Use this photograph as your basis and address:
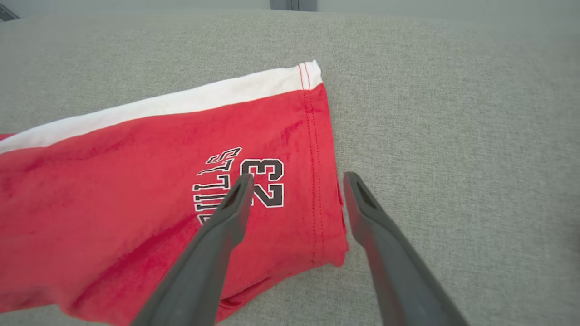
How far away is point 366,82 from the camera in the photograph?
0.20m

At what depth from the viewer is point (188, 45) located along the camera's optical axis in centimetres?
23.6

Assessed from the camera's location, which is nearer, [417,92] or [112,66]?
[417,92]

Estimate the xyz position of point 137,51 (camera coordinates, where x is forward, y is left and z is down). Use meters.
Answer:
(0.240, 0.169, -0.124)

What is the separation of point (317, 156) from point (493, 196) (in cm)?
12.9

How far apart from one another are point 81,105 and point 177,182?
16.5cm

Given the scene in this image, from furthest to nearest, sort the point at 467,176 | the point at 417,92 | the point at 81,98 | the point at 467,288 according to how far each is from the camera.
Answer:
the point at 81,98 > the point at 417,92 > the point at 467,176 > the point at 467,288

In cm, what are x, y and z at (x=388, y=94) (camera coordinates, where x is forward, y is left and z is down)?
(19.1, -8.5, -5.9)

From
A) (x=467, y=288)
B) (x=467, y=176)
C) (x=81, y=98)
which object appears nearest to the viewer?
(x=467, y=288)

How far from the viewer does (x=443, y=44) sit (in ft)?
0.69

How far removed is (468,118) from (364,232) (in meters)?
0.16

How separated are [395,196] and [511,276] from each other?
88 millimetres

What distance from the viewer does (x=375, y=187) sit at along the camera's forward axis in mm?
164

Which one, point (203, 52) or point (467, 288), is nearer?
point (467, 288)

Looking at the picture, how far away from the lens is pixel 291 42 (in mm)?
226

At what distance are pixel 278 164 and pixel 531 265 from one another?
18.3 cm

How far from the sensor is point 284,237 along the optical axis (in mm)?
147

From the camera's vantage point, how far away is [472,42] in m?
0.21

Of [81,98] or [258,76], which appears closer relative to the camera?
[258,76]

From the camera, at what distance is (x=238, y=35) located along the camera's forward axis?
0.24m

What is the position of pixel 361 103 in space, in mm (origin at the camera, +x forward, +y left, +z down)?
(190, -61, -51)

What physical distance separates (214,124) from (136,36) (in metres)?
0.19

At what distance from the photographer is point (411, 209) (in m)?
0.16
